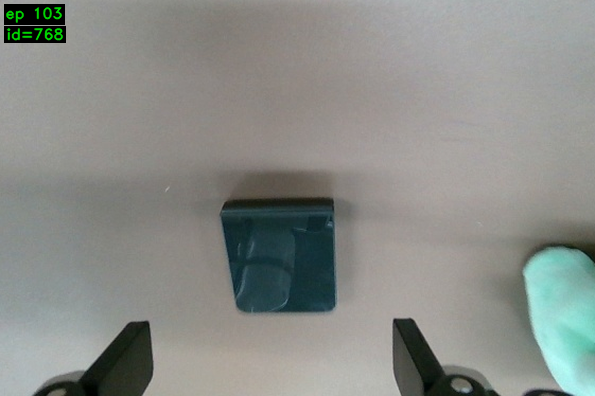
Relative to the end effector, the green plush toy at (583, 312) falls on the right.
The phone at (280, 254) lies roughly 0.098 m from the fingertips.
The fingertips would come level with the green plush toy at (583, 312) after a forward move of 0.050 m.
